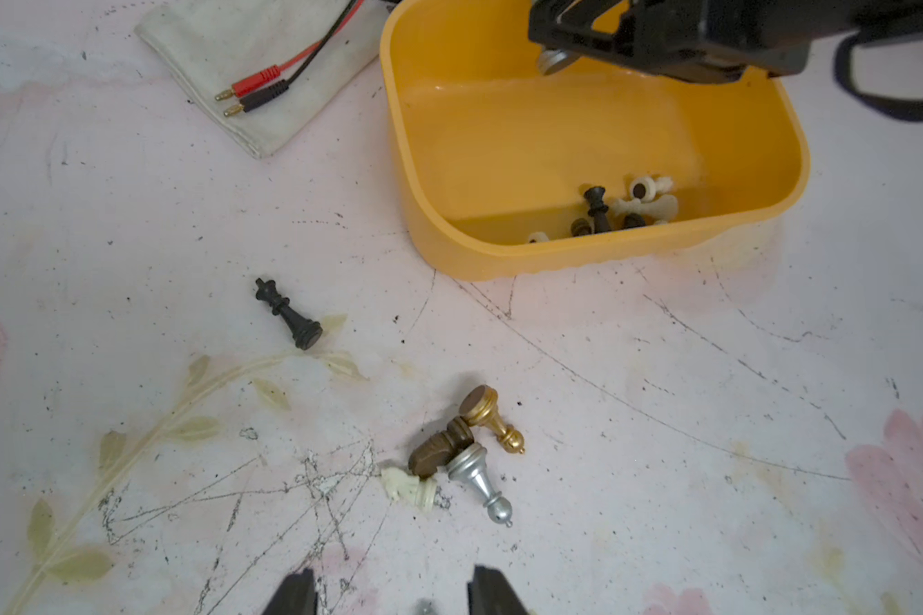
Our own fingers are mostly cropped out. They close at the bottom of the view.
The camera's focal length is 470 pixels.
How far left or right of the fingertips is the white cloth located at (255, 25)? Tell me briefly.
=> 9.2 cm left, more or less.
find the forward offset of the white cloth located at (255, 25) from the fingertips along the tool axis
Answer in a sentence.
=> The white cloth located at (255, 25) is 30.3 cm ahead.
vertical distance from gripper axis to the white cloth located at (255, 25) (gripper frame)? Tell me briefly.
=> Should be 12.2 cm up.
